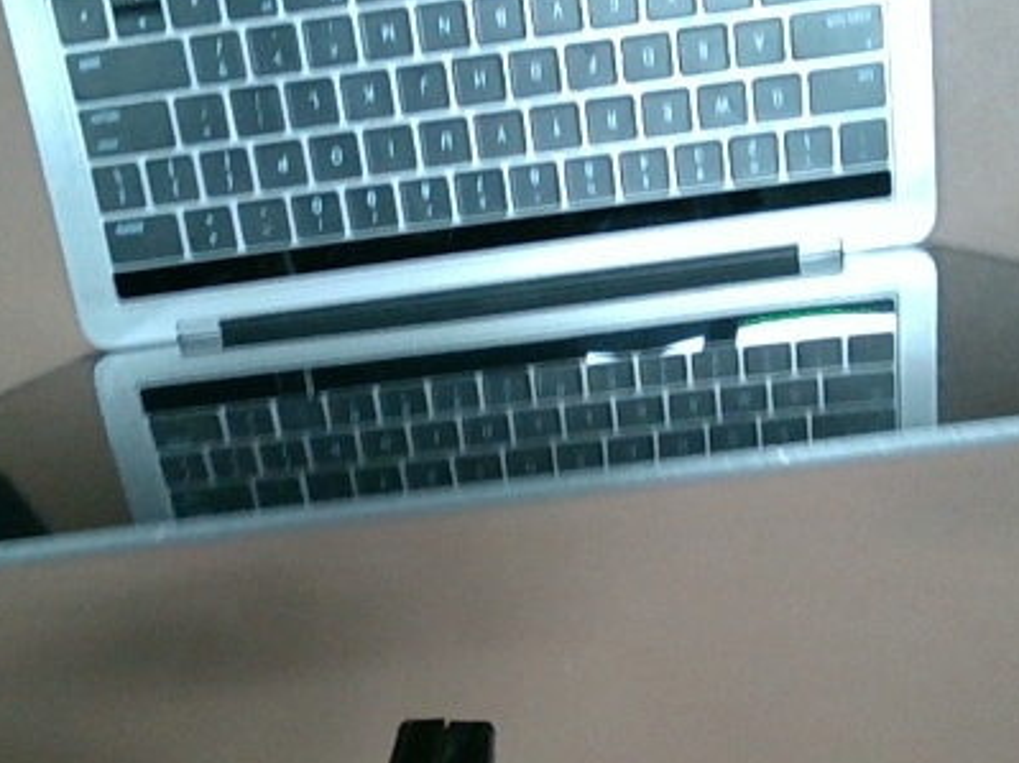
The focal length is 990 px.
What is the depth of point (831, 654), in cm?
38.8
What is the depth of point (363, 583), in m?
0.379
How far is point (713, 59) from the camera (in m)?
0.327
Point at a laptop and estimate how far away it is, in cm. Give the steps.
Pixel: (386, 57)
Endpoints: (21, 74), (930, 74)
Apparent span = 930 − 21 = 909 px
Actual span ≈ 30.3 cm
Distance from the camera = focal length × actual span ÷ apparent span = 990 × 30.3 ÷ 909 = 33.0 cm
